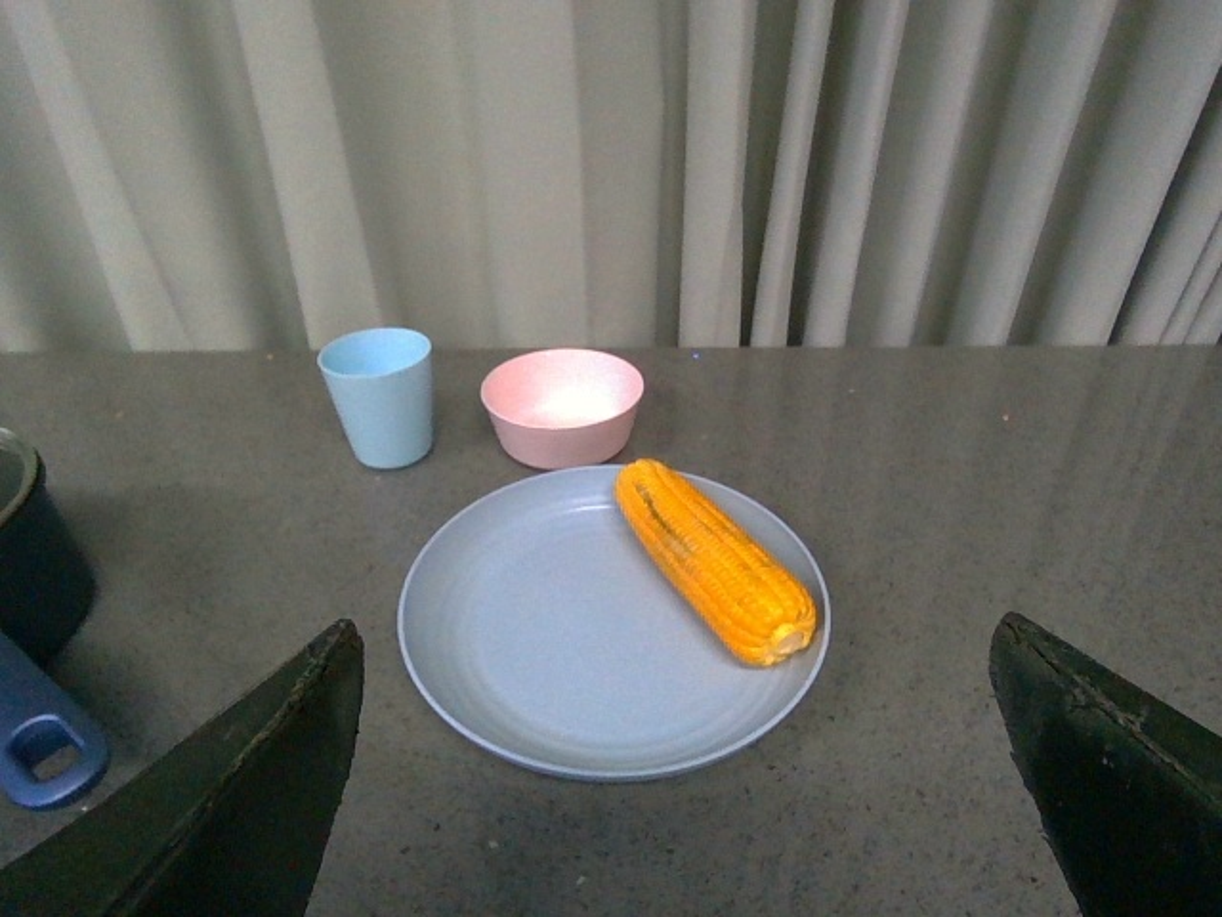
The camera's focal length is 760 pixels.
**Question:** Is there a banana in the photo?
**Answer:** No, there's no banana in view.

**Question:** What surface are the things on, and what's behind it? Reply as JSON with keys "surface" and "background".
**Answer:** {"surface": "dark grey speckled tabletop", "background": "pale curtain"}

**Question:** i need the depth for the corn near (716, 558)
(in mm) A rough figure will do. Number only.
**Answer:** 399

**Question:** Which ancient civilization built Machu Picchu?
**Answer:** The Inca

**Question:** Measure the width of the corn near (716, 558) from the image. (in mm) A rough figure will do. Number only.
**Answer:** 47

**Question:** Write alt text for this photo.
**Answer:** An ear of yellow corn rests on a plate, with a light blue cup and a pink bowl behind it.

